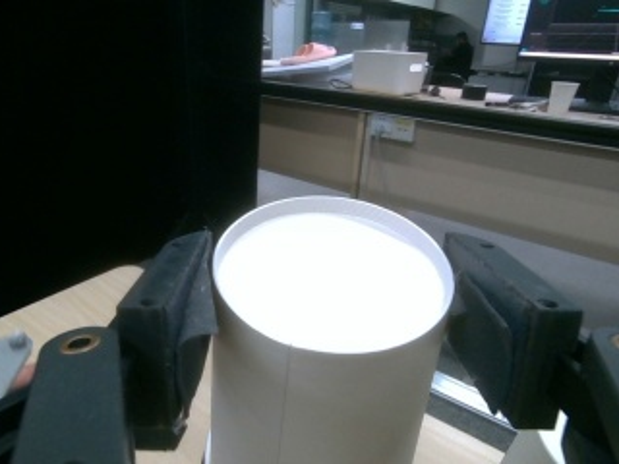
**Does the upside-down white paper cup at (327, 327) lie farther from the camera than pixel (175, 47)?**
no

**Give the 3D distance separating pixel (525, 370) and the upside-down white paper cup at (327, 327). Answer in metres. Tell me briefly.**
Straight line: 0.03 m.

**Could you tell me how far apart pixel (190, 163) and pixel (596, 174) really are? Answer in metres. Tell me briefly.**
Around 1.26 m.

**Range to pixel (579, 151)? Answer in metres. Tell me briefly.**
Approximately 1.31 m.

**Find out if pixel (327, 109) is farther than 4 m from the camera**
no

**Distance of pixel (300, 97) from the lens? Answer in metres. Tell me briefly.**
About 1.17 m.

